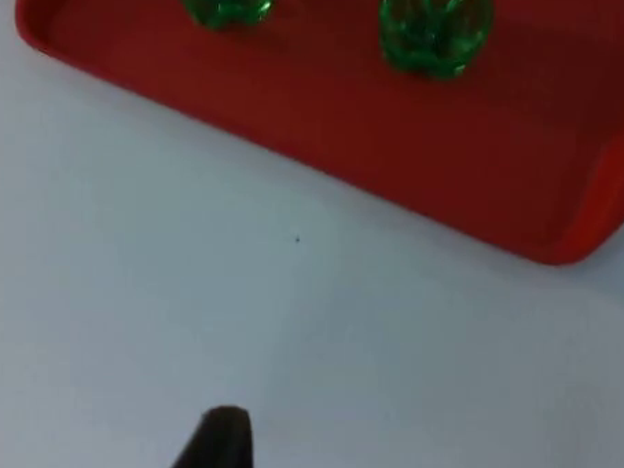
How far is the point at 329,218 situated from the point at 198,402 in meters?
0.117

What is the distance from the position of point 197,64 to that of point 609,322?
26.0 cm

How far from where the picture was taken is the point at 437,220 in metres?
0.437

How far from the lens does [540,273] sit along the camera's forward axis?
43.1 centimetres

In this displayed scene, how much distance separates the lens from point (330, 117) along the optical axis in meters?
0.462

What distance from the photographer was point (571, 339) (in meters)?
0.417

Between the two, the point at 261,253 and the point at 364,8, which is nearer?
the point at 261,253

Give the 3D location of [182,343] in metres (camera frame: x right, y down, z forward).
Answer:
(-0.065, 0.055, 0.419)

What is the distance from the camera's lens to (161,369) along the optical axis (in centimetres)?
41.4

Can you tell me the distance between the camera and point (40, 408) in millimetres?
407

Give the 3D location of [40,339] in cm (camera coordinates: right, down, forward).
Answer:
(-13.7, 5.3, 42.1)

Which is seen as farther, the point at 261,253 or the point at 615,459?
the point at 261,253

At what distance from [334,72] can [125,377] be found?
0.665 feet

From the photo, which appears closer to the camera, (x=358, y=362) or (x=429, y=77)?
(x=358, y=362)

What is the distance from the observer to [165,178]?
0.454 metres

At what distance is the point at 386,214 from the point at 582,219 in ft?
0.323

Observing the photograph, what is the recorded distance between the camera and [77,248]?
439 mm

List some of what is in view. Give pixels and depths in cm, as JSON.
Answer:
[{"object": "tray", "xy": [496, 190], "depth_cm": 44.4}]
